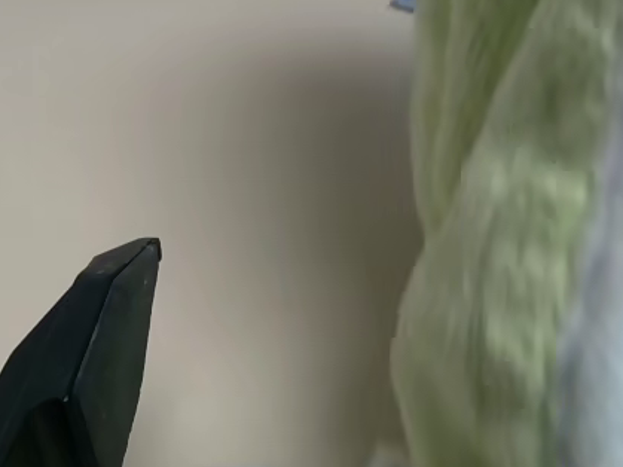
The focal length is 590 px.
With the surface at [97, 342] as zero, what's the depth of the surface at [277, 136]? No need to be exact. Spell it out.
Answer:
Twenty-five centimetres
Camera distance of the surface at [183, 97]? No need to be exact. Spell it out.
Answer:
Thirty-six centimetres
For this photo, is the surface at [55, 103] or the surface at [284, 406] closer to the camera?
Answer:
The surface at [284, 406]
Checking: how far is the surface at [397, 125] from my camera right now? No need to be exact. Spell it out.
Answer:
Thirty-five centimetres
